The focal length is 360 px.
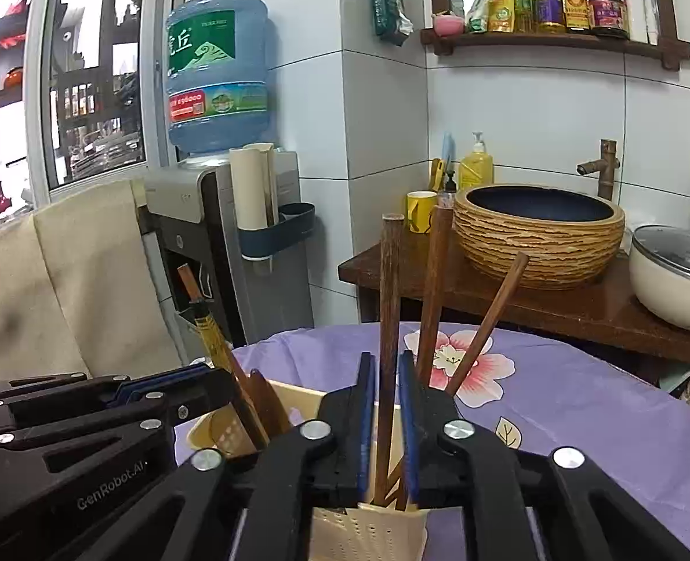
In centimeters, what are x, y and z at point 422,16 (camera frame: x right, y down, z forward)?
(20.8, -79.3, 83.7)

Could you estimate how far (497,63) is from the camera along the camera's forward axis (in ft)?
2.60

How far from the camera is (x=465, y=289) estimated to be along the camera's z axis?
2.106 ft

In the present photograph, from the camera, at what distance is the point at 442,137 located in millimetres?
990

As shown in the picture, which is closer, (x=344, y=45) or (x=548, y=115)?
(x=344, y=45)

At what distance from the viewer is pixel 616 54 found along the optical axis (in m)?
0.57

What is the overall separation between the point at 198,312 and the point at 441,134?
1011 millimetres

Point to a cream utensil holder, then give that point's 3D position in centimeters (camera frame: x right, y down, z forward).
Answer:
[366,541], at (0.7, 15.2, 16.7)

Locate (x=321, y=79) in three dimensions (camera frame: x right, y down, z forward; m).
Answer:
(-0.064, -0.450, 0.713)

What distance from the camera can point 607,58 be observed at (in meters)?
0.59

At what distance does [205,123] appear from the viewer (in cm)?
69.1

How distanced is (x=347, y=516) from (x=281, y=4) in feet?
3.21

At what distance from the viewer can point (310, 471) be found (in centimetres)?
6.9

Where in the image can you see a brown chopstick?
(390, 297)

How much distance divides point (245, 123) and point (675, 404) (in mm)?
937

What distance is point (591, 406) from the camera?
0.32 metres

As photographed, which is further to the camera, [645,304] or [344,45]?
[344,45]

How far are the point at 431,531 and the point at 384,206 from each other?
778 millimetres

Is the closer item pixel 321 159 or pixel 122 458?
pixel 122 458
